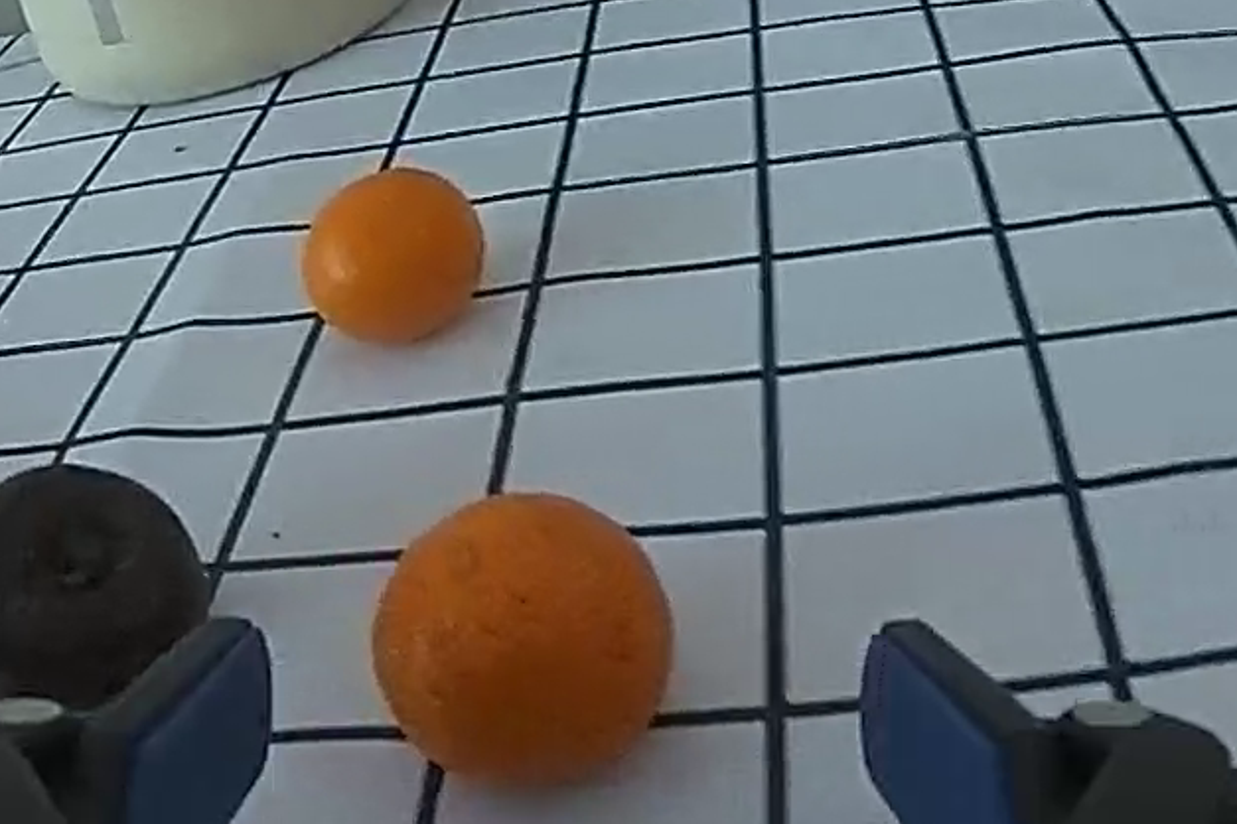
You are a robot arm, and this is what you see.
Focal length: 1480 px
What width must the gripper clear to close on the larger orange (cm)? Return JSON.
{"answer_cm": 4}

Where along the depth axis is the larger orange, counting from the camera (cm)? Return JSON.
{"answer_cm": 18}

